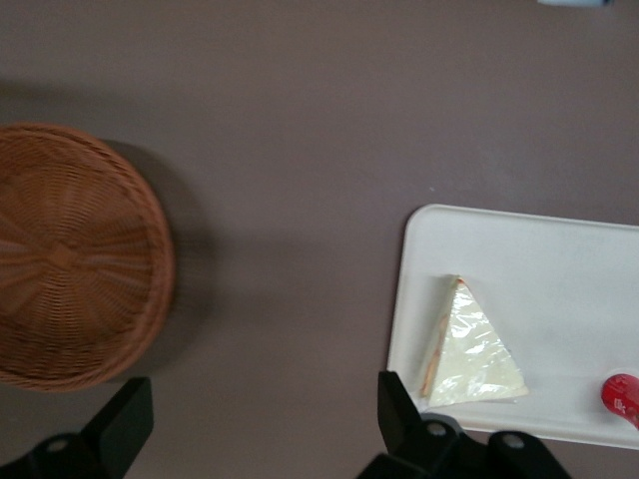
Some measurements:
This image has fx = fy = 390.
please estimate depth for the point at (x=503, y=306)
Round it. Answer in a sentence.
The point at (x=503, y=306) is at a depth of 18 inches.

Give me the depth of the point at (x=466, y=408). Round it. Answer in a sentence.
The depth at the point at (x=466, y=408) is 19 inches.

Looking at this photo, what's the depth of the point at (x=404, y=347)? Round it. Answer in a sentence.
Seen from the camera, the point at (x=404, y=347) lies at a depth of 18 inches.

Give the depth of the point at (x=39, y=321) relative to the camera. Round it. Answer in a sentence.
From the viewpoint of this photo, the point at (x=39, y=321) is 18 inches away.

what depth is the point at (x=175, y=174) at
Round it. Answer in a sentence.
Measured from the camera, the point at (x=175, y=174) is 18 inches away.

